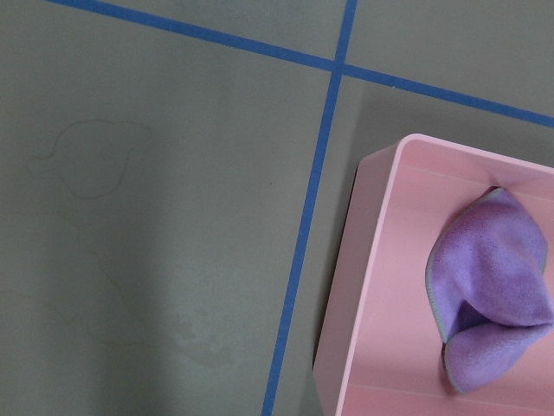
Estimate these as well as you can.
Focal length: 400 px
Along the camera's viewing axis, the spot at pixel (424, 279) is 0.40 meters out.
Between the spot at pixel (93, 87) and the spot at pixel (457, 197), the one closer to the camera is the spot at pixel (93, 87).
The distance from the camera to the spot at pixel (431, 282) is 0.40 meters.
